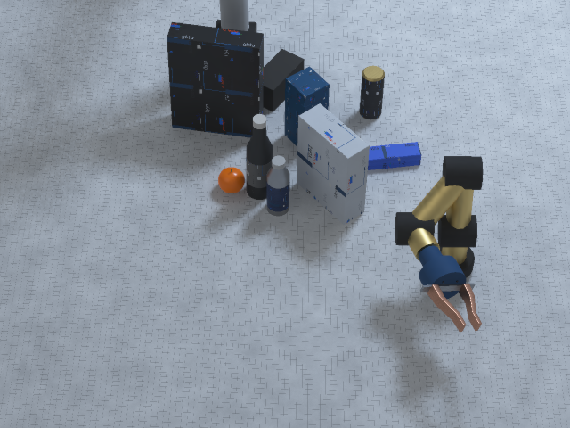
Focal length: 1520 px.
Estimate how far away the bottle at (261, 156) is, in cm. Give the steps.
True span ≈ 5.9 cm
Edges: (246, 156), (272, 156)
Span in the image = 272 - 246 = 26 px
Distance from the camera = focal length * true span / span in the image = 1520 * 5.9 / 26 = 344.9 cm
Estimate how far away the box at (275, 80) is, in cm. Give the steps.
True span ≈ 14.2 cm
Edges: (263, 101), (292, 53)
Span in the image = sqrt((292 - 263)^2 + (101 - 53)^2) = 56 px
Distance from the camera = focal length * true span / span in the image = 1520 * 14.2 / 56 = 385.4 cm
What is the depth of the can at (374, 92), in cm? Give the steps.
True span ≈ 5.0 cm
Edges: (360, 91), (382, 93)
Span in the image = sqrt((382 - 360)^2 + (93 - 91)^2) = 22 px
Distance from the camera = focal length * true span / span in the image = 1520 * 5.0 / 22 = 345.5 cm
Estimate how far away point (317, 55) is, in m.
3.787
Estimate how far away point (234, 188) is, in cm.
344.8
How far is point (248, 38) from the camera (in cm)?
339.9
